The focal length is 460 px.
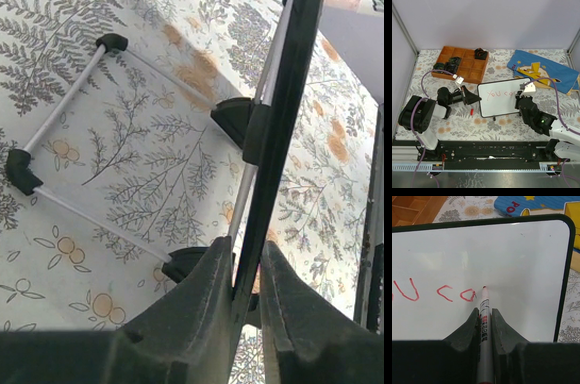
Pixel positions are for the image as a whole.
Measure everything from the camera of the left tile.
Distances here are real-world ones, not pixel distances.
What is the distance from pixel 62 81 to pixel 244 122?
0.145m

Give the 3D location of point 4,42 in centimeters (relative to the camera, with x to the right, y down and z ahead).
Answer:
(-10.9, -8.9, 28.6)

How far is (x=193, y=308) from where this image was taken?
8.9 cm

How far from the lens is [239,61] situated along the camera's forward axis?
1.531 ft

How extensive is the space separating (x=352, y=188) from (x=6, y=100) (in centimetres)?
37.3

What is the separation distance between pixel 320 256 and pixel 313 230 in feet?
0.084

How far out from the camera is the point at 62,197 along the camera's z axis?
0.860 ft

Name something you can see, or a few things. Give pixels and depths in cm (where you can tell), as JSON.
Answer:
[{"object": "board", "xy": [292, 68], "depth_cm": 9.0}, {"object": "wire stand", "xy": [22, 169]}]

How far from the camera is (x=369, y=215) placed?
50.4 centimetres

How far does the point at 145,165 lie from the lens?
12.35 inches

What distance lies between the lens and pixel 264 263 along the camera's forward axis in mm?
117

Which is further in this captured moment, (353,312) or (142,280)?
(353,312)

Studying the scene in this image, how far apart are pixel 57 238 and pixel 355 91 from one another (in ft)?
1.821

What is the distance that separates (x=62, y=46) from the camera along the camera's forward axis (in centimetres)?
31.5

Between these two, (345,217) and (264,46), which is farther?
(264,46)

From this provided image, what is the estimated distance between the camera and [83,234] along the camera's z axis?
259 millimetres

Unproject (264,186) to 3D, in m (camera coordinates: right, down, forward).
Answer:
(0.017, -0.001, 0.107)

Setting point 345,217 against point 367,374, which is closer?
point 367,374
